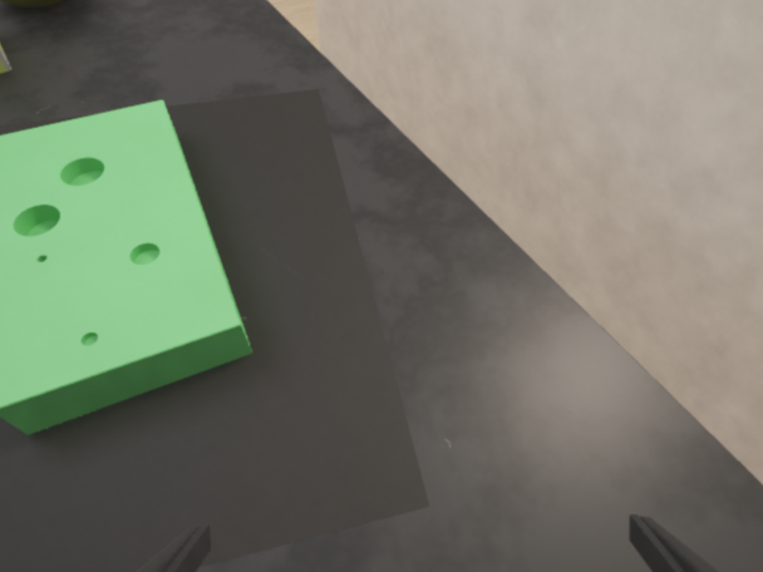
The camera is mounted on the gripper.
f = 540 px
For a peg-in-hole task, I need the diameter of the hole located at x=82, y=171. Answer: 0.9 inches.
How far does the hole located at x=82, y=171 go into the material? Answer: 0.4 inches.
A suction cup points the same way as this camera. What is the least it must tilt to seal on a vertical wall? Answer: 54°.
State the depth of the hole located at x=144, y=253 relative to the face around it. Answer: 0.2 inches.
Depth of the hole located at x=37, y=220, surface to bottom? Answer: 0.5 inches.
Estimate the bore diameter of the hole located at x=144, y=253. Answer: 0.6 inches.
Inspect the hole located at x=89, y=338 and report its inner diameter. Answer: 0.3 inches.
